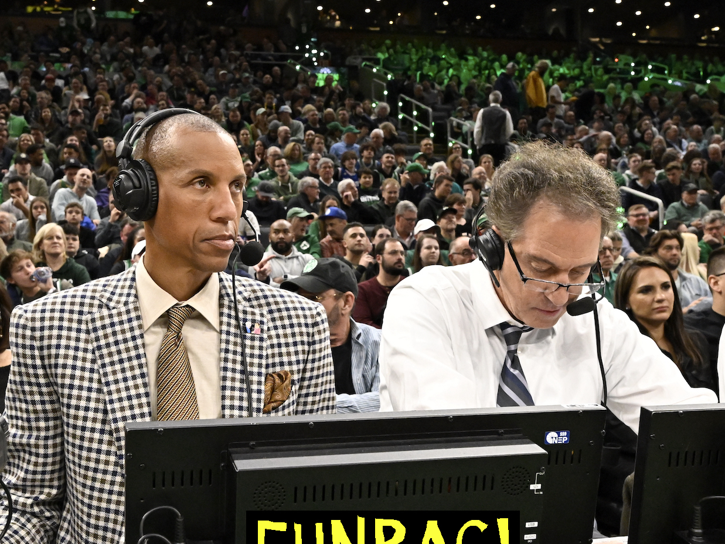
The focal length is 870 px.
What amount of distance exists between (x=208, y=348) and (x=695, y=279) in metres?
5.17

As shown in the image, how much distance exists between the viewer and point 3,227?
644 cm

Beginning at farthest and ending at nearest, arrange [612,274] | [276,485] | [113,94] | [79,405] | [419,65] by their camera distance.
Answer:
[419,65]
[113,94]
[612,274]
[79,405]
[276,485]

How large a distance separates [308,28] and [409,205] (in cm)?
1358

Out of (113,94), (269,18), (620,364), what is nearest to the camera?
(620,364)

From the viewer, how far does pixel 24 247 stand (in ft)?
19.5

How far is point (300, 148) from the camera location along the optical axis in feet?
34.5

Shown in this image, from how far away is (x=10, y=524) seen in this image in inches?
61.8

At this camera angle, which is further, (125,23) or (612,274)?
(125,23)

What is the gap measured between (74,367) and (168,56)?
15807 mm

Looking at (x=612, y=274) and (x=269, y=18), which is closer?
(x=612, y=274)

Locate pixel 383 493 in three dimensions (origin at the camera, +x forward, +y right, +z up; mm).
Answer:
(963, 23, -246)

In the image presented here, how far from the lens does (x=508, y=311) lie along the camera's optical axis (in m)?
1.91

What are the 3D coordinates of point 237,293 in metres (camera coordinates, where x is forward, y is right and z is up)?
(1.75, -0.25, -0.04)

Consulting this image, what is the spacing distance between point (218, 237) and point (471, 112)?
44.2ft

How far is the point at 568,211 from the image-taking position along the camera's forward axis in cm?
179

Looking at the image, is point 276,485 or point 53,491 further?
point 53,491

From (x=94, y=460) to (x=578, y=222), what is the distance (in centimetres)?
105

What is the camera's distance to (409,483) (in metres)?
0.97

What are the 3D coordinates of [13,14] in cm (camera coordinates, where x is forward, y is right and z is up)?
(1908, -785, 581)

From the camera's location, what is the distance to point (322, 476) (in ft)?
3.11

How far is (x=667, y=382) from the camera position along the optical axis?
1981mm

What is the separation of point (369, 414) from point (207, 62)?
53.9 ft
